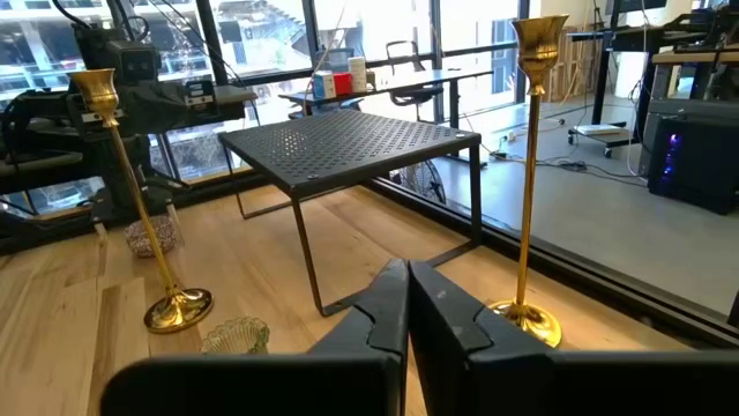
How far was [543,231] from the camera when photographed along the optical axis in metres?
2.139

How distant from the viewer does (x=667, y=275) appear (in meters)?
1.673

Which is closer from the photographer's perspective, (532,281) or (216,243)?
(532,281)

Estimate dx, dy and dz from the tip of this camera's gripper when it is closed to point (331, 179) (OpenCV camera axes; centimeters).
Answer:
(-5.0, -4.5, 21.4)

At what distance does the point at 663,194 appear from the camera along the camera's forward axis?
2.396 meters

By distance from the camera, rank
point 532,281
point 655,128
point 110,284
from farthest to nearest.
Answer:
1. point 655,128
2. point 110,284
3. point 532,281

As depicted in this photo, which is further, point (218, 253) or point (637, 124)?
point (637, 124)

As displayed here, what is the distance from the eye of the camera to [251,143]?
479 millimetres

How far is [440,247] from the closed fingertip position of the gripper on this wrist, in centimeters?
36.1

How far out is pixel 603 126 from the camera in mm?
3376

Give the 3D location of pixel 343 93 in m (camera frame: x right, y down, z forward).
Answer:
(-0.224, -0.755, 2.417)

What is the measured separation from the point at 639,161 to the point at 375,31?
8.404 feet

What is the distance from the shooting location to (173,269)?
18.63 inches

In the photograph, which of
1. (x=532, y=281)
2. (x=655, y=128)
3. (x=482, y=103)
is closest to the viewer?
(x=532, y=281)

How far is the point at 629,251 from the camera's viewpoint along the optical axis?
1868mm

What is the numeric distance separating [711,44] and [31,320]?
128.31 inches

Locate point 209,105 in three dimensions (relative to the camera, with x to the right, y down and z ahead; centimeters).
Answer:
(-25.3, -15.7, 55.9)

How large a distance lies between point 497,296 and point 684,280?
5.816 feet

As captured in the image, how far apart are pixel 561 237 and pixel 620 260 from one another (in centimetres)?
31.8

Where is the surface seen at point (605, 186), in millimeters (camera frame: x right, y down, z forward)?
(1581, -163, 2592)

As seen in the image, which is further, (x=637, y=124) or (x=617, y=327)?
(x=637, y=124)

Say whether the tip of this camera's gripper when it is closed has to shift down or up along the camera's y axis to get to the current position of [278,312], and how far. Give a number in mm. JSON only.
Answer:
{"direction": "down", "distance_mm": 85}

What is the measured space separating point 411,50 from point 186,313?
12.765ft

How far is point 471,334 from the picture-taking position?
0.063 metres

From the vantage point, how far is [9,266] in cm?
52.6

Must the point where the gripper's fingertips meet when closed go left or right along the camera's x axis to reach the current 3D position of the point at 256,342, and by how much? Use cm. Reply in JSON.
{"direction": "left", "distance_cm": 8.1}

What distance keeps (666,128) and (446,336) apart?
290.5 cm
